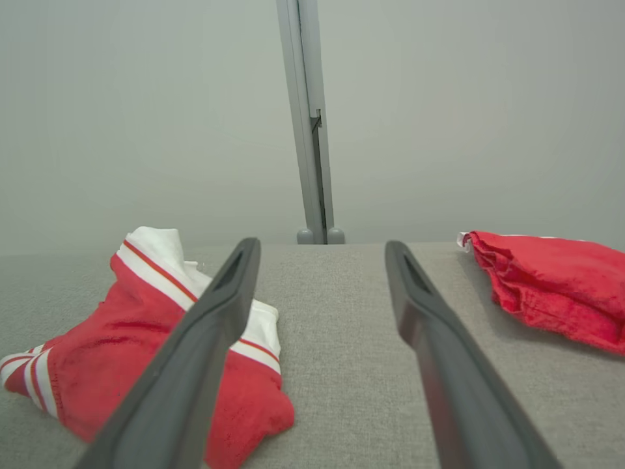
- camera range to point (x=185, y=141): 66 centimetres
- camera range to point (x=230, y=107): 62 centimetres
- camera range to point (x=209, y=320): 7 centimetres
